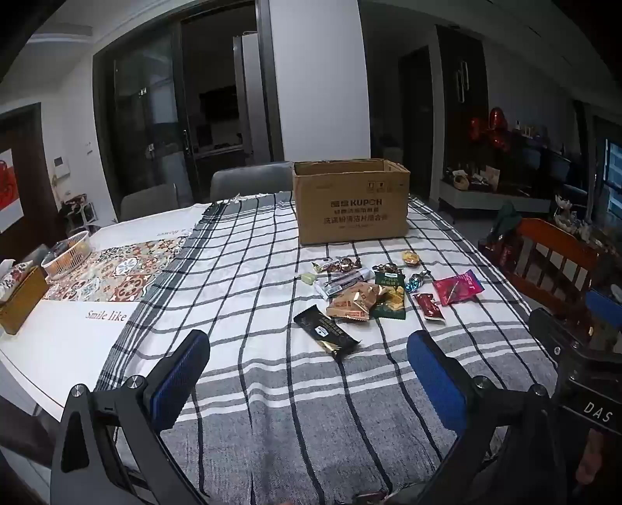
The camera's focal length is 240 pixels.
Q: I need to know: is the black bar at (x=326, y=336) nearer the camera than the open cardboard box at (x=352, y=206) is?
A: yes
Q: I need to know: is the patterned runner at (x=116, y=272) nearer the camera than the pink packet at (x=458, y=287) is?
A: no
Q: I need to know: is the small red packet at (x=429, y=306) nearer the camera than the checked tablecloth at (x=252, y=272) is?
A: yes
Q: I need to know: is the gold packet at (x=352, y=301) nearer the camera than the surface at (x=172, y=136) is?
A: yes
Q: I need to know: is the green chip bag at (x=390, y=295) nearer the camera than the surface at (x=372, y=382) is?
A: no
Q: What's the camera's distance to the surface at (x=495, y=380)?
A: 198 mm
